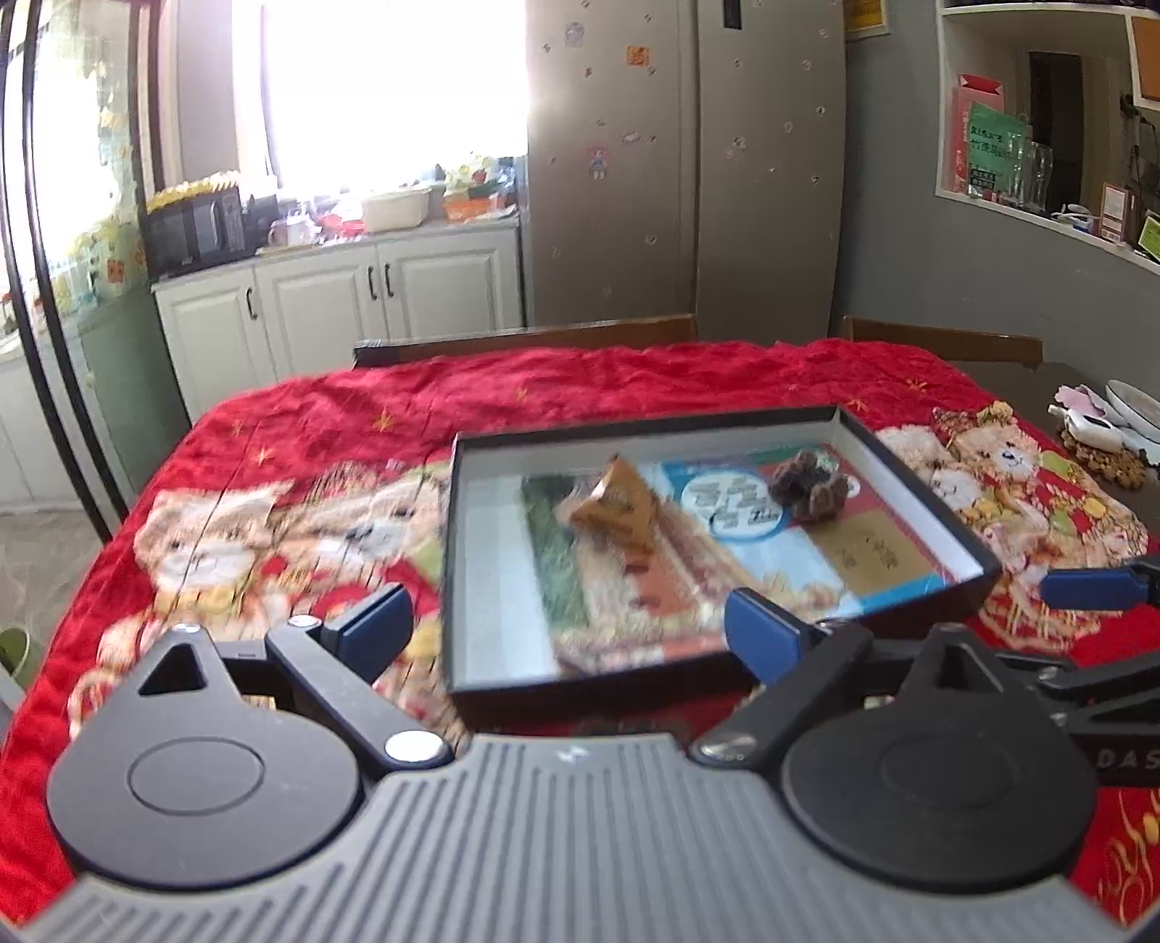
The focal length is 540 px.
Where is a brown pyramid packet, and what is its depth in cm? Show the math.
Location: (618, 508)
Endpoints: (609, 538), (637, 471)
Size in the image = √((637 − 609)² + (538 − 471)²) = 73 px
Physical size ≈ 4.6 cm
Distance = focal length × physical size ÷ size in the image = 540 × 4.6 ÷ 73 = 34.0 cm
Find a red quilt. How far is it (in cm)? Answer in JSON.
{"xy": [275, 450], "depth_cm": 44.4}
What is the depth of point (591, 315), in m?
1.404
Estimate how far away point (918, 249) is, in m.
1.133
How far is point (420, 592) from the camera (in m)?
0.307
